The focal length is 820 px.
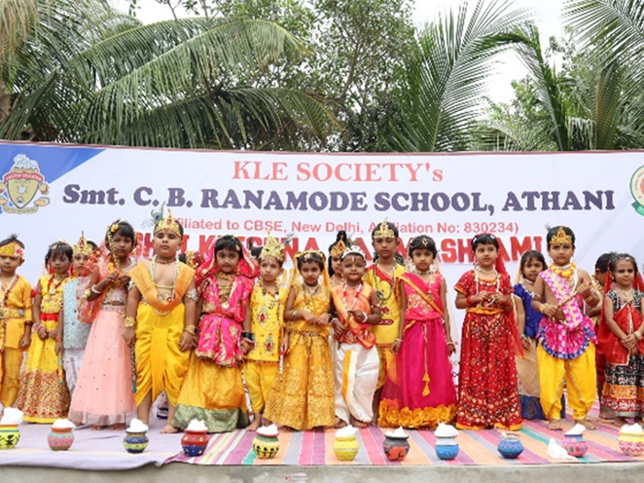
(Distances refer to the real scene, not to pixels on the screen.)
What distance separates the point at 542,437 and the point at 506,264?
252 centimetres

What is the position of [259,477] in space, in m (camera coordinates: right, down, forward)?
(-0.34, 1.29, 4.51)

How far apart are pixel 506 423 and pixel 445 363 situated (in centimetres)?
62

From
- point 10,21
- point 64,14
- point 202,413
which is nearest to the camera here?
point 202,413

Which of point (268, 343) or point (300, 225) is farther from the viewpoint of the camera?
point (300, 225)

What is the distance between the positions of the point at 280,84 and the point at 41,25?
4836 mm

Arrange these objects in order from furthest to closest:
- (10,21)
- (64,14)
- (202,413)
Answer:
(64,14) > (10,21) > (202,413)

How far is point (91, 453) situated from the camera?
4.87 meters

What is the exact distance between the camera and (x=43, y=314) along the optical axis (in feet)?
21.2

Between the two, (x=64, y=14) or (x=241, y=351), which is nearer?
(x=241, y=351)

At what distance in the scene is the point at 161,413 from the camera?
275 inches

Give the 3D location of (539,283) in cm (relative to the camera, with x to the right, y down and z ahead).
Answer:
(163, 32, 620)

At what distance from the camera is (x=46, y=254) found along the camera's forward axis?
24.9 feet

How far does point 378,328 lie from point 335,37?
8561 mm

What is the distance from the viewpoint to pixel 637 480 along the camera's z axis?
455 centimetres

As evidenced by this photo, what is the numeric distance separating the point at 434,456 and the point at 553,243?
204cm

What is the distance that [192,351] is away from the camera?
237 inches

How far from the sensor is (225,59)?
33.1 ft

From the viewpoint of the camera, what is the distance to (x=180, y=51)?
33.3 ft

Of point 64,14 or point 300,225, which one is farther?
point 64,14

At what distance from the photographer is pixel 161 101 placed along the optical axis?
10.4 m

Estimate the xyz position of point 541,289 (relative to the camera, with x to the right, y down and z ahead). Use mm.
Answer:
(1636, 359, 6173)

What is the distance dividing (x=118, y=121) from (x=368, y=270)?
4.48 metres
